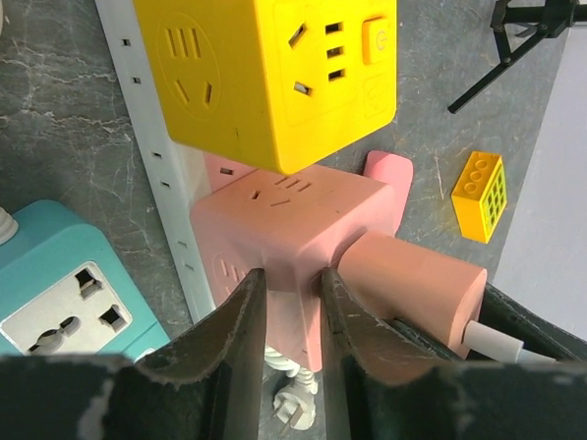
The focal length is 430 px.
Measured from the camera, the farther of the pink socket at x=295, y=219 and pixel x=289, y=127 is the pink socket at x=295, y=219.
The straight-line distance between the pink socket at x=295, y=219 and pixel x=163, y=296 is 96 millimetres.
From pixel x=289, y=127 to pixel x=513, y=339 it is 92 millimetres.
By my estimate, pixel x=184, y=61 is 124 millimetres from the camera.
Seen from the camera, pixel x=542, y=36 lies at a depth of 375 millimetres.
